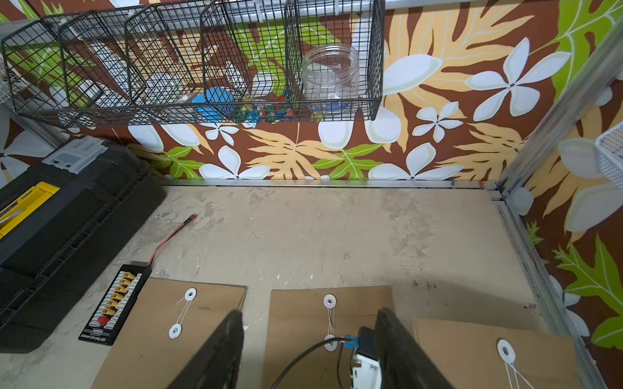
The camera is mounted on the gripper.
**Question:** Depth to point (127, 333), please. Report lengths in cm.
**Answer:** 45.1

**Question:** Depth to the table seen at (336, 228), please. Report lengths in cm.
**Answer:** 54.5

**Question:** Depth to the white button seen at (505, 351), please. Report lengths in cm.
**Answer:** 29.3

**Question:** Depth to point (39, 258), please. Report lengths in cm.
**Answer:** 41.9

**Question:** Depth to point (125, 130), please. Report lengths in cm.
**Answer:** 59.3

